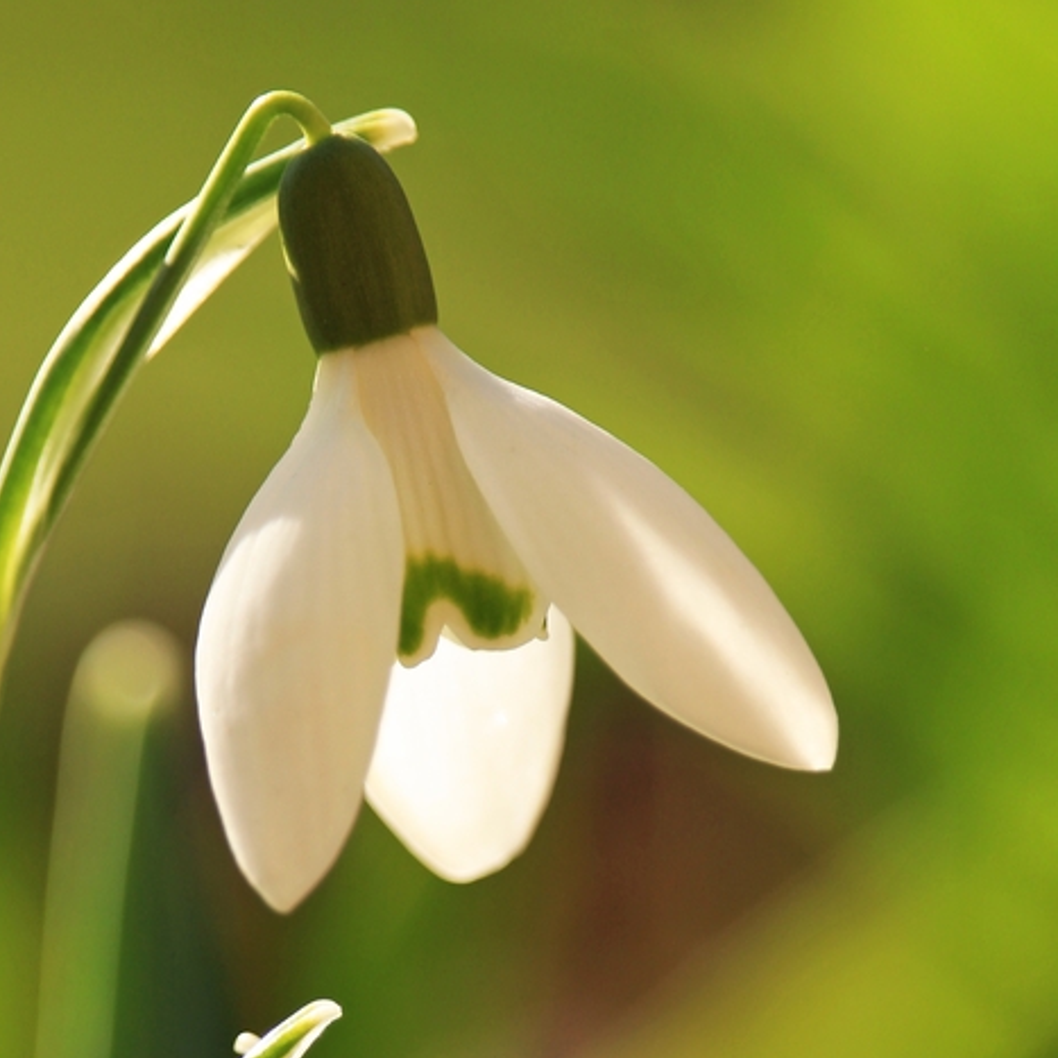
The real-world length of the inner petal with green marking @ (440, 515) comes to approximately 1.2 centimetres.
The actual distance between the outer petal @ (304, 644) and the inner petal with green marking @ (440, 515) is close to 1.0 centimetres.
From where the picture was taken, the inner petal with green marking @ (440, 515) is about 10.6 centimetres away.
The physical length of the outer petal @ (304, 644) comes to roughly 1.9 centimetres.
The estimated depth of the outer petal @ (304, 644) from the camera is 9.9 centimetres.
